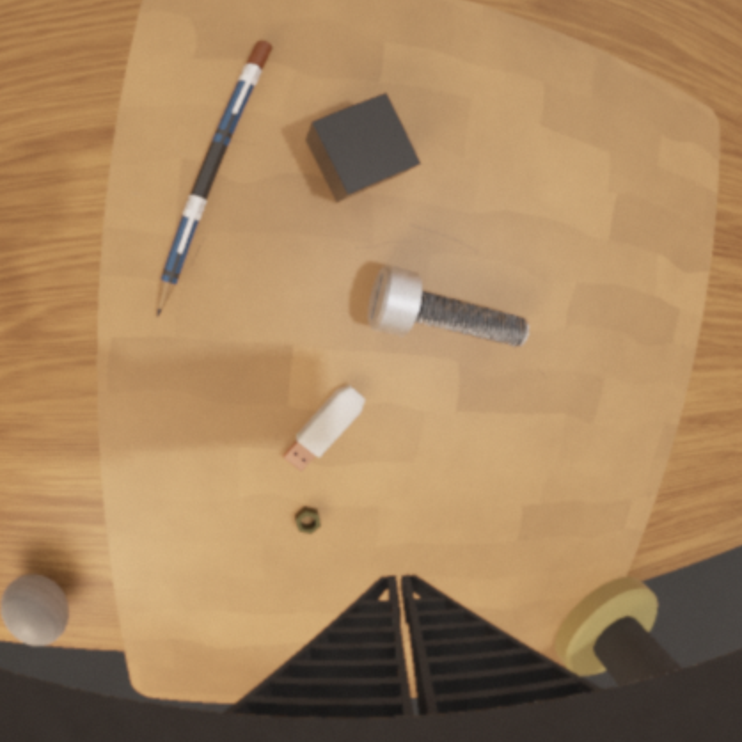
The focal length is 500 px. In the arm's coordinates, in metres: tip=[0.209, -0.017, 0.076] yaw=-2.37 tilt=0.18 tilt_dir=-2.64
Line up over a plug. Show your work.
Plug: at (325, 426)
Going straight down, the gripper lands at: (333, 422)
Gap right in the picture ≈ -0.004 m
Gap up in the picture ≈ -0.001 m
Picture right, in the arm's axes = (cos(yaw), sin(yaw)) = (cos(-2.37), sin(-2.37)) = (-0.717, -0.697)
Picture up, in the arm's axes = (-sin(yaw), cos(yaw)) = (0.697, -0.717)
Move = gap right × picture right + gap up × picture up = -0.004 × (-0.717, -0.697) + (-0.001) × (0.697, -0.717) = (0.002, 0.004) m
Target = tip + move = (0.209, -0.017) + (0.002, 0.004) = (0.211, -0.013) m
Length of the move = √(0.002² + 0.004²) = 0.004 m
Already lined up (within 0.02 m)? 0.004 < 0.02, so yes
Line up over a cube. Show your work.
Cube: at (361, 146)
Going straight down, the gripper lands at: (333, 422)
Gap right in the picture ≈ 0.012 m
Gap up in the picture ≈ 0.125 m
Picture right, in the arm's axes = (cos(yaw), sin(yaw)) = (cos(-2.37), sin(-2.37)) = (-0.717, -0.697)
Picture up, in the arm's axes = (-sin(yaw), cos(yaw)) = (0.697, -0.717)
Move = gap right × picture right + gap up × picture up = 0.012 × (-0.717, -0.697) + 0.125 × (0.697, -0.717) = (0.079, -0.098) m
Target = tip + move = (0.209, -0.017) + (0.079, -0.098) = (0.288, -0.115) m
Length of the move = √(0.079² + (-0.098)²) = 0.126 m
Already lined up (within 0.02 m)? 0.126 ≥ 0.02, so no
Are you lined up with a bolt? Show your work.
Bolt: at (435, 311)
Going straight down, the gripper lands at: (333, 422)
Gap right in the picture ≈ 0.047 m
Gap up in the picture ≈ 0.054 m
Picture right, in the arm's axes = (cos(yaw), sin(yaw)) = (cos(-2.37), sin(-2.37)) = (-0.717, -0.697)
Picture up, in the arm's axes = (-sin(yaw), cos(yaw)) = (0.697, -0.717)
Move = gap right × picture right + gap up × picture up = 0.047 × (-0.717, -0.697) + 0.054 × (0.697, -0.717) = (0.004, -0.071) m
Target = tip + move = (0.209, -0.017) + (0.004, -0.071) = (0.213, -0.088) m
Length of the move = √(0.004² + (-0.071)²) = 0.071 m
Lined up (within 0.02 m)? 0.071 ≥ 0.02, so no
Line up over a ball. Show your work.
Ball: at (34, 609)
Going straight down, the gripper lands at: (333, 422)
Gap right in the picture ≈ -0.172 m
Gap up in the picture ≈ -0.088 m
Picture right, in the arm's axes = (cos(yaw), sin(yaw)) = (cos(-2.37), sin(-2.37)) = (-0.717, -0.697)
Picture up, in the arm's axes = (-sin(yaw), cos(yaw)) = (0.697, -0.717)
Move = gap right × picture right + gap up × picture up = -0.172 × (-0.717, -0.697) + (-0.088) × (0.697, -0.717) = (0.062, 0.183) m
Target = tip + move = (0.209, -0.017) + (0.062, 0.183) = (0.271, 0.166) m
Length of the move = √(0.062² + 0.183²) = 0.193 m
Already lined up (within 0.02 m)? 0.193 ≥ 0.02, so no
